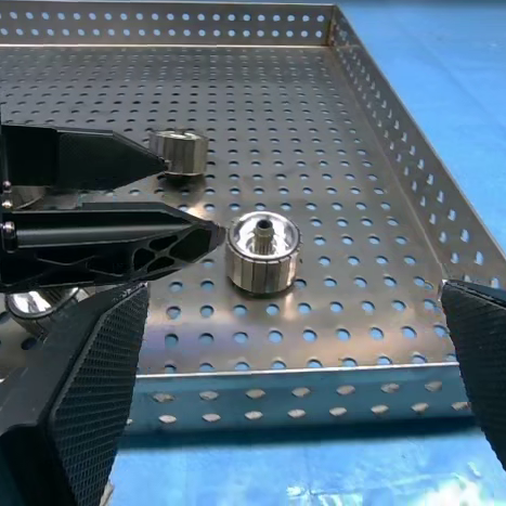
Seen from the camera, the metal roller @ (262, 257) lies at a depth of 20.0 cm.
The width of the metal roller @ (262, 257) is 3.4 cm.
